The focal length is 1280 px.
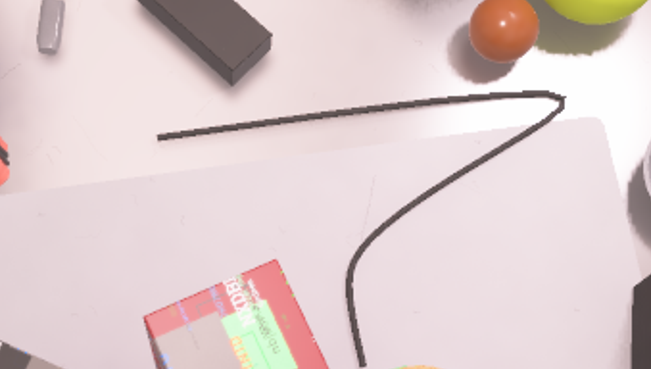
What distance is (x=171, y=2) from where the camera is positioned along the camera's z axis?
2.616ft

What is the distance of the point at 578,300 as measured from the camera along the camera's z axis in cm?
78.4

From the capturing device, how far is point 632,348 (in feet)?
2.537

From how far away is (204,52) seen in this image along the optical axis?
80.0cm

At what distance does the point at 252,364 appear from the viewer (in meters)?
0.459

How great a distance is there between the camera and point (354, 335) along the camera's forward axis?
0.762 metres

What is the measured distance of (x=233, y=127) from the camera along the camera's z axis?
31.34 inches

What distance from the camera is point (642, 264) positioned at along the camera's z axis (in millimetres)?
795
